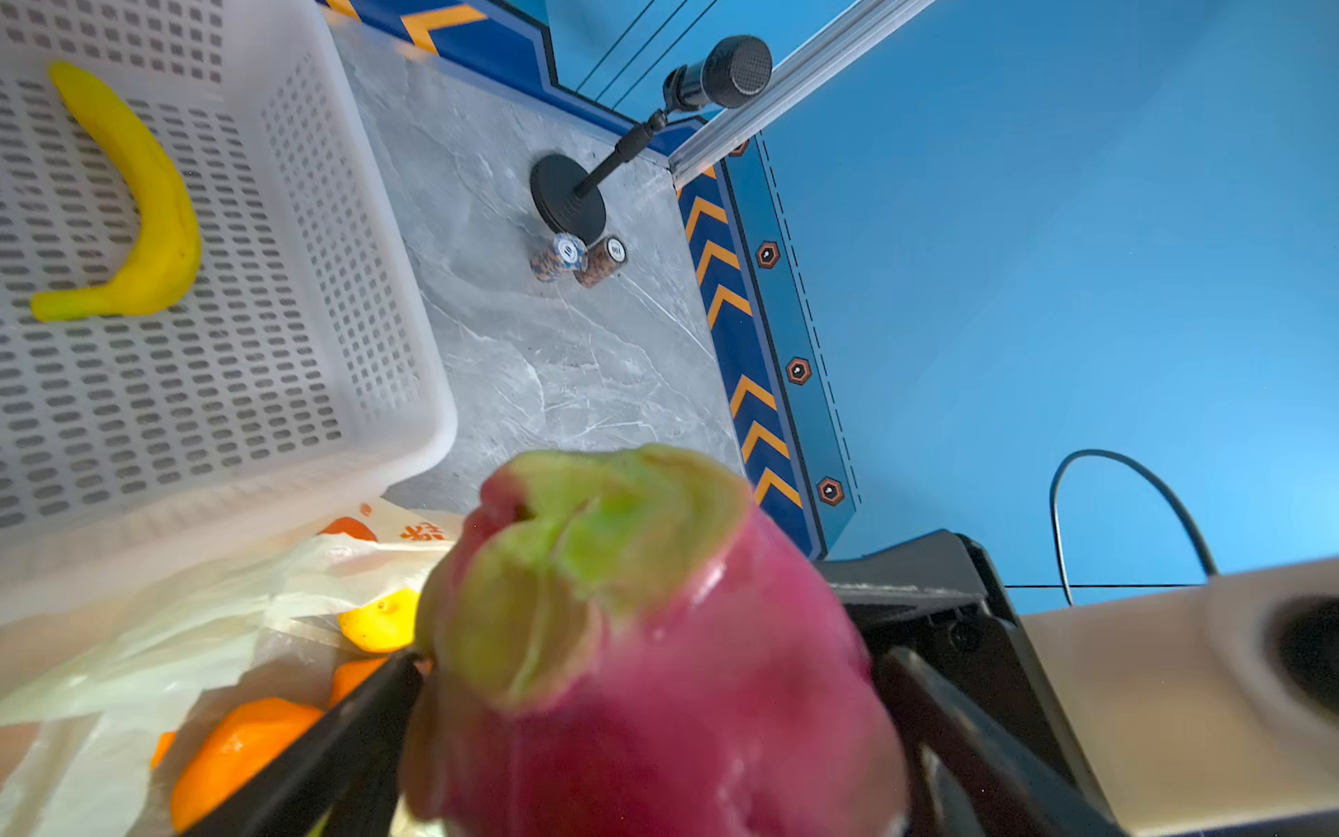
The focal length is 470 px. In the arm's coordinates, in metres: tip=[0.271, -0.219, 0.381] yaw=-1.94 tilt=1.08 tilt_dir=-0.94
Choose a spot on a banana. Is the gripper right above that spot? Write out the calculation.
Banana: at (145, 203)
Going straight down, the gripper lands at: (649, 682)
Gap right in the image ~ -0.134 m
Gap up in the image ~ 0.240 m
Image right, in the arm's axes = (cos(yaw), sin(yaw)) = (cos(-1.94), sin(-1.94)) = (-0.361, -0.933)
Image up, in the arm's axes = (-sin(yaw), cos(yaw)) = (0.933, -0.361)
Move = gap right * image right + gap up * image up = -0.134 * (-0.361, -0.933) + 0.240 * (0.933, -0.361) = (0.272, 0.038) m
New position = tip + move = (0.271, -0.219) + (0.272, 0.038) = (0.543, -0.181) m
Distance to move = sqrt(0.272**2 + 0.038**2) = 0.275 m
Lined up (within 0.02 m)? 0.275 >= 0.02, so no
